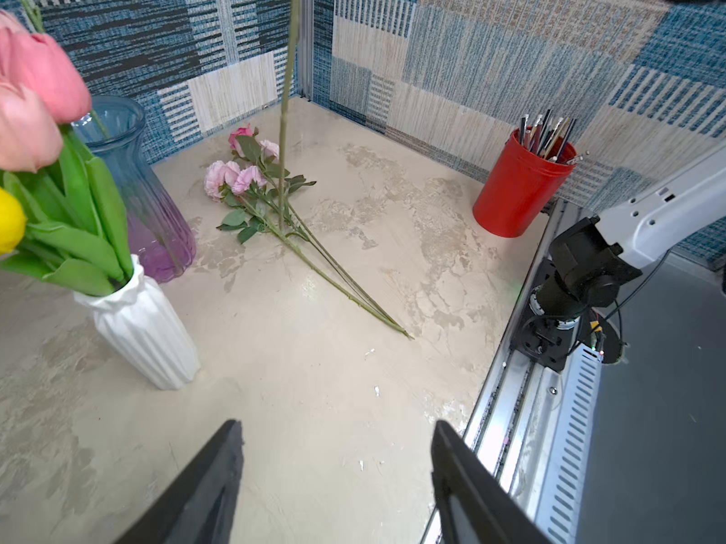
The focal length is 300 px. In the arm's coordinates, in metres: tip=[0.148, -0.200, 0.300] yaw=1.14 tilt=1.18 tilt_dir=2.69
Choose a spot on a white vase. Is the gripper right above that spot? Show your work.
White vase: at (137, 320)
Going straight down, the gripper lands at: (322, 512)
Offset right in the picture ≈ -0.168 m
Offset up in the picture ≈ 0.114 m
Picture right, in the arm's axes = (cos(yaw), sin(yaw)) = (cos(1.14), sin(1.14)) = (0.418, 0.909)
Picture up, in the arm's axes = (-sin(yaw), cos(yaw)) = (-0.909, 0.418)
Move = offset right × picture right + offset up × picture up = -0.168 × (0.418, 0.909) + 0.114 × (-0.909, 0.418) = (-0.174, -0.105) m
Goal = tip + move = (0.148, -0.200) + (-0.174, -0.105) = (-0.026, -0.305) m
Distance to move = √((-0.174)² + (-0.105)²) = 0.203 m
Lined up (within 0.02 m)? 0.203 ≥ 0.02, so no
